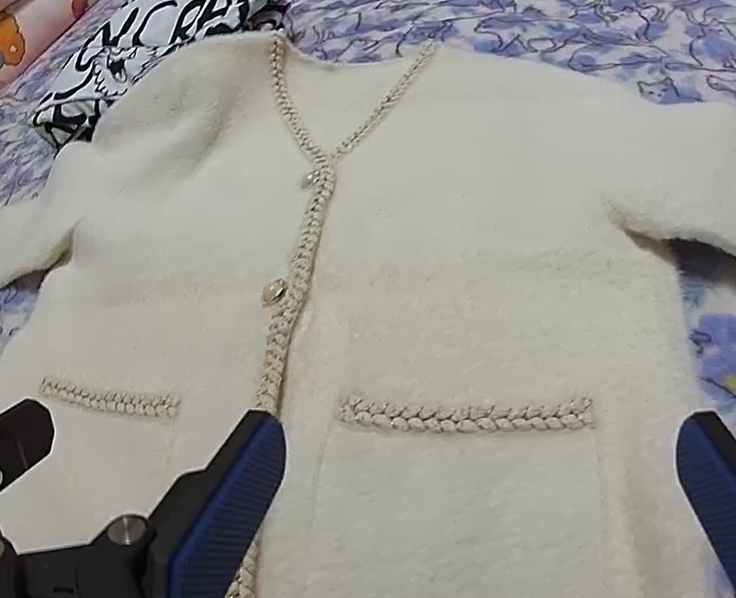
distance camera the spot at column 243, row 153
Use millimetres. approx. 509 mm
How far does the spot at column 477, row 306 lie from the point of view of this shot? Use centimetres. approx. 34.4 cm
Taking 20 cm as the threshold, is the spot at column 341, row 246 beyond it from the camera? yes
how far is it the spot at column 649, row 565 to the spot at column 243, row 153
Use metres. approx. 0.473 m
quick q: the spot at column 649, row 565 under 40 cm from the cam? yes
